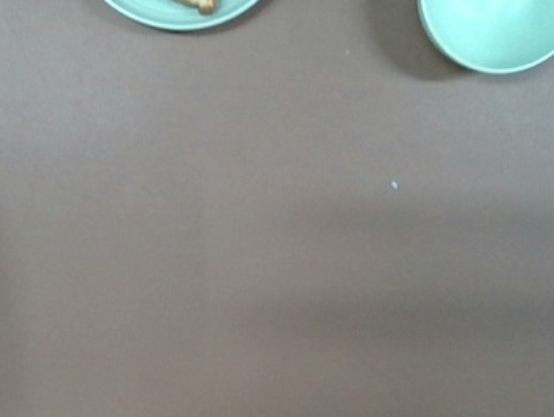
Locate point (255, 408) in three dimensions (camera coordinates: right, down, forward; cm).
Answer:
(-2.1, 19.6, 58.9)

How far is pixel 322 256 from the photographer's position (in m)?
0.580

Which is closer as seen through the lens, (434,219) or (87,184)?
(87,184)

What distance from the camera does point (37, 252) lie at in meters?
0.551

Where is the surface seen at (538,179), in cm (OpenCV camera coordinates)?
(23.6, -2.4, 59.4)

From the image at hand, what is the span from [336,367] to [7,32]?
43.1cm

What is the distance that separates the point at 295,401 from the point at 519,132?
32.4cm

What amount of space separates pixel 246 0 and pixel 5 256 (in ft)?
1.029

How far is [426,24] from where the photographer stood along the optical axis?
20.59 inches

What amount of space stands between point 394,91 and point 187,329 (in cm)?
28.7

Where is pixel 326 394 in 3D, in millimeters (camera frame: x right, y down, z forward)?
(48, 182, 595)

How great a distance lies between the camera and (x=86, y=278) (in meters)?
0.559

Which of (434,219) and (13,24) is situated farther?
(434,219)

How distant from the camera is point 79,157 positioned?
547 mm

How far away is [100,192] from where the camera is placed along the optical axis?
0.552m

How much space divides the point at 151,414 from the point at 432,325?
28.6cm

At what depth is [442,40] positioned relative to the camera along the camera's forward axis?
54.3cm

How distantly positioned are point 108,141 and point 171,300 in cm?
15.7

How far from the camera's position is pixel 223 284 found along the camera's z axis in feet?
1.881

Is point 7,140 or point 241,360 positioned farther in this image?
point 241,360

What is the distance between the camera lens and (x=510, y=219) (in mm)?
596
